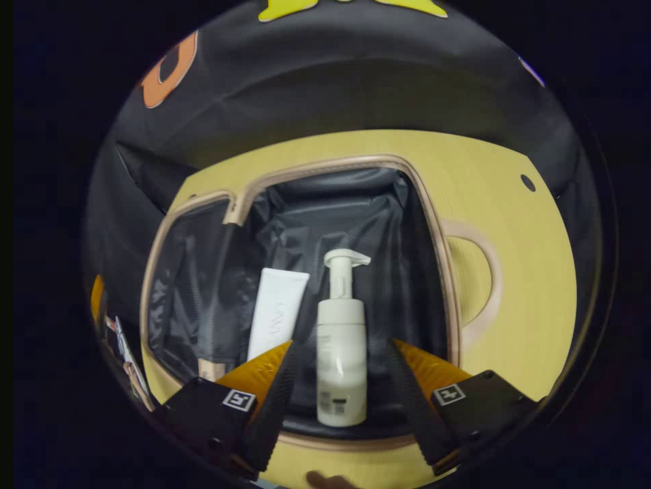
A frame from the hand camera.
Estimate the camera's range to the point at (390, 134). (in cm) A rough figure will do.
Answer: 39 centimeters
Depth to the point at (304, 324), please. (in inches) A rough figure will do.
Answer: 9 inches
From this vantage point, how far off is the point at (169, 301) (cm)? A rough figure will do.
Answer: 28 centimeters
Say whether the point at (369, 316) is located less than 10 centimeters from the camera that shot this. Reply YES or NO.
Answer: NO
